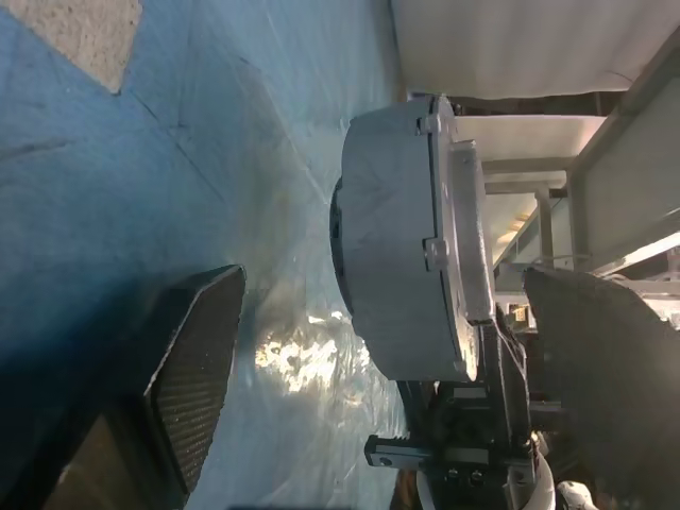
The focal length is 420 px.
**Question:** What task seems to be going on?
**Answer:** Handling or assembling a grey metal part

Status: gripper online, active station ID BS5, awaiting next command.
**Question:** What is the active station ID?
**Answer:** The active station ID is BS5.

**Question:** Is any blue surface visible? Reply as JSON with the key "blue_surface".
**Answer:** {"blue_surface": true}

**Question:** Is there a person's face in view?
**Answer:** No, there isn't.

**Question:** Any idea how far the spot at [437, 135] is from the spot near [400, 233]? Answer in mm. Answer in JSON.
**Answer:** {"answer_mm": 25}

